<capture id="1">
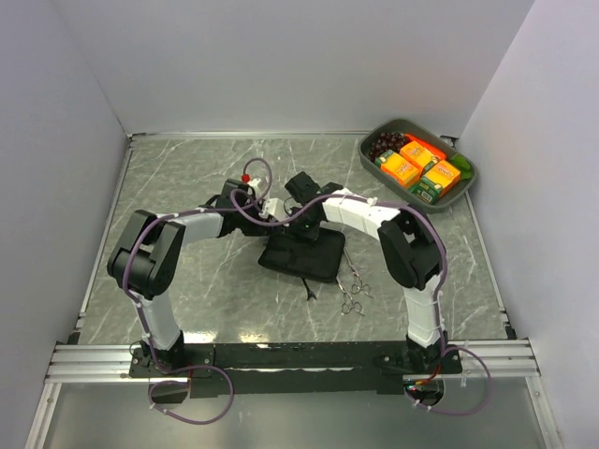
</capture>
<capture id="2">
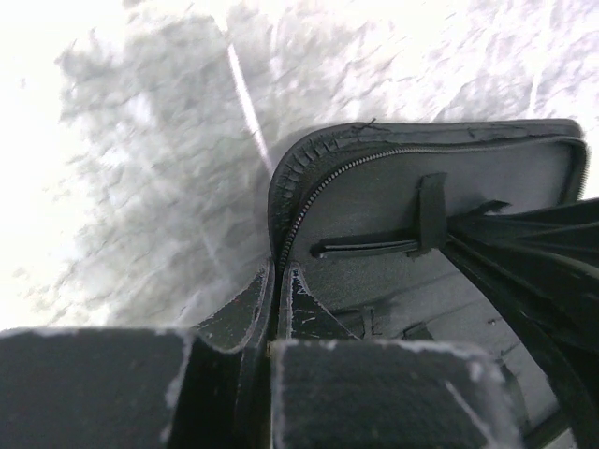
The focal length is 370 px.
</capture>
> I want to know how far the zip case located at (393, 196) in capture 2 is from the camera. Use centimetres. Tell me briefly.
Depth: 18.0 centimetres.
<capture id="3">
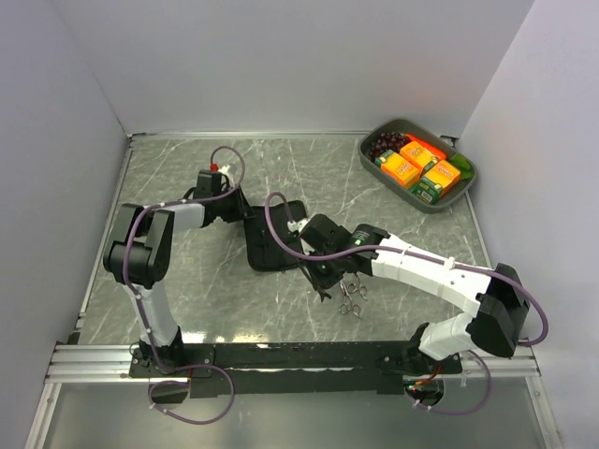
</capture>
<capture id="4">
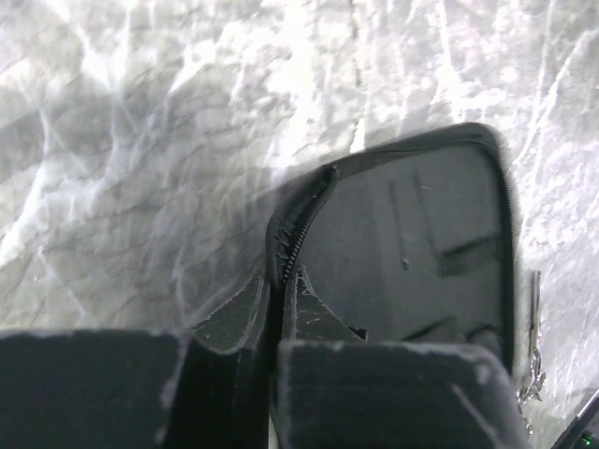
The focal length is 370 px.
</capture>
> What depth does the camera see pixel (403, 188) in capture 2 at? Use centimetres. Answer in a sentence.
It's roughly 18.1 centimetres from the lens.
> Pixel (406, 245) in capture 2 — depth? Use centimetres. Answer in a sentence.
The depth is 18.5 centimetres.
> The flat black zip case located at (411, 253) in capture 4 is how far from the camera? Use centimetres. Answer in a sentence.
The camera is 24.1 centimetres from the flat black zip case located at (411, 253) in capture 4.
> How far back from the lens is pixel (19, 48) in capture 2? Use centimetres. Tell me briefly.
10.5 centimetres.
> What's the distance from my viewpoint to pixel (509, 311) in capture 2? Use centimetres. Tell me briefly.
13.3 centimetres.
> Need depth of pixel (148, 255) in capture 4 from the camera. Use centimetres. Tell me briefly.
14.2 centimetres from the camera.
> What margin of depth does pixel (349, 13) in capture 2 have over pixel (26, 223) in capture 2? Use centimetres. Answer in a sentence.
Pixel (349, 13) in capture 2 is 3.9 centimetres farther back.
